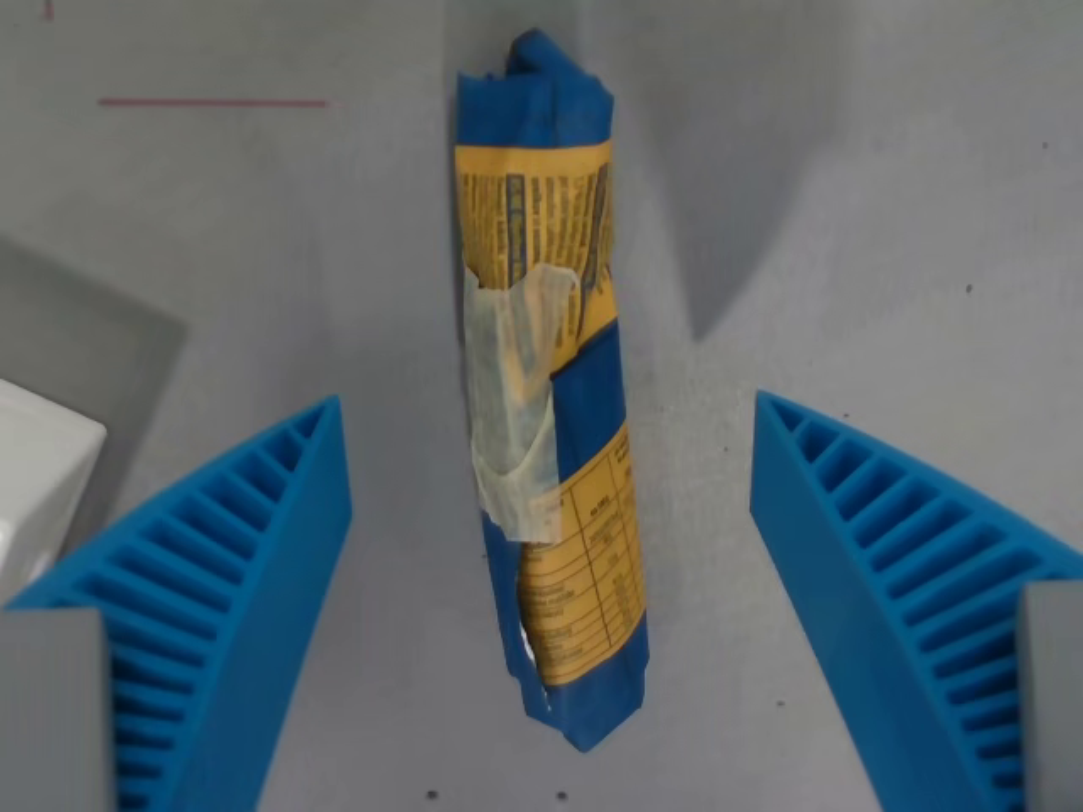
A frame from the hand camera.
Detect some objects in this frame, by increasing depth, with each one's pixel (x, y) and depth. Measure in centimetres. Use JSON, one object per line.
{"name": "blue yellow wrapped packet", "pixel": [533, 146], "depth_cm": 17.6}
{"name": "white box", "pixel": [49, 452], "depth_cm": 22.0}

